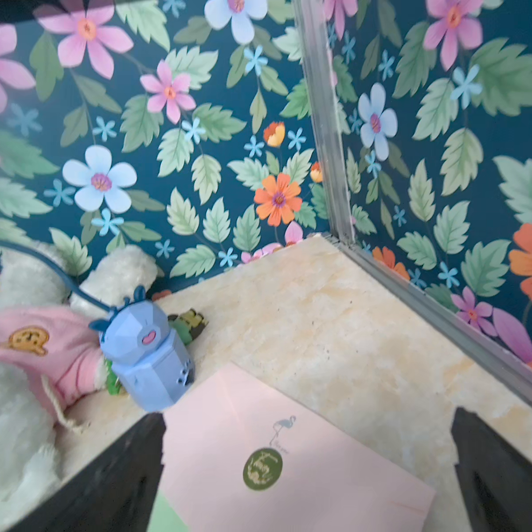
The along-axis distance from the fingertips to the sticker located at (262,470) works out to 7 cm.
To point right at the sticker located at (262,470), I need to shift 3 cm left and 15 cm down.
